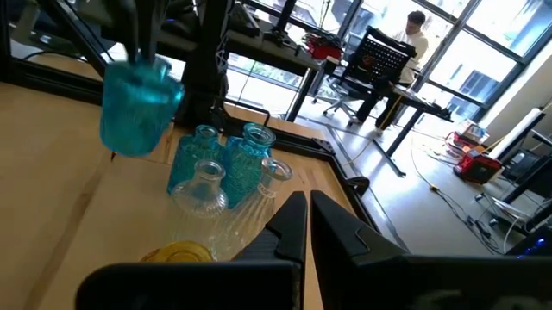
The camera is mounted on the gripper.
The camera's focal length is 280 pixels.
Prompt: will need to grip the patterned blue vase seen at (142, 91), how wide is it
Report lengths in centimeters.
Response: 6.5 cm

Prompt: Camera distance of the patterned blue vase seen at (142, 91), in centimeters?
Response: 25.1 cm

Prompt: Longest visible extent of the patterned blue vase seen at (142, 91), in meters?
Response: 0.092 m

